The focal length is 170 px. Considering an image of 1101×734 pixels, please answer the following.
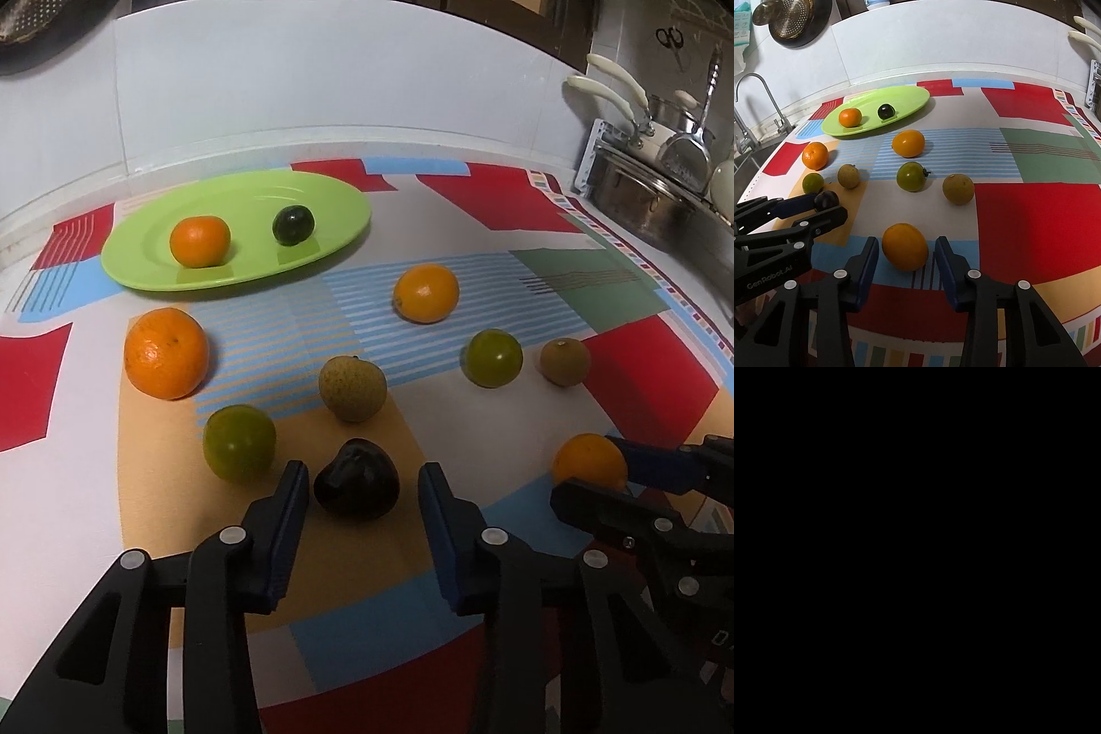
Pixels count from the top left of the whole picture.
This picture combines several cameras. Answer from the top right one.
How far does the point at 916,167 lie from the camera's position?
157 mm

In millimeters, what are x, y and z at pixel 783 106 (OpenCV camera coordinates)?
(-480, -293, 448)

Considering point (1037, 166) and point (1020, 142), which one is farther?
point (1020, 142)

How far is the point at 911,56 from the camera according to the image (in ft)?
1.132

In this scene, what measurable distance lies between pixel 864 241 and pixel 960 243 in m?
0.080

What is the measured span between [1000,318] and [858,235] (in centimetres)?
13.5

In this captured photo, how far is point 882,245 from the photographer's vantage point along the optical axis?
0.111 meters

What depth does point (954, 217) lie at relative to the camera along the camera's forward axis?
0.468 feet

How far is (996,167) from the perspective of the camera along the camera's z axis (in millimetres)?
176

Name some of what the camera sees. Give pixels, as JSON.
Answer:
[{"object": "tap", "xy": [767, 88]}]

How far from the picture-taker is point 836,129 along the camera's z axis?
0.899 feet

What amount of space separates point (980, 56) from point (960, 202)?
39.2 centimetres

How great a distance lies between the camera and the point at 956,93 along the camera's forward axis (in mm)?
340

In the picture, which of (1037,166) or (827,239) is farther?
(1037,166)

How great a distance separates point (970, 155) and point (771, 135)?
690 millimetres

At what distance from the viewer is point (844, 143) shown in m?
0.259

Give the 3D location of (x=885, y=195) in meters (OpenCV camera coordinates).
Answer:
(-0.031, 0.012, 0.170)

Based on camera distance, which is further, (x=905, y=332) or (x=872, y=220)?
(x=872, y=220)
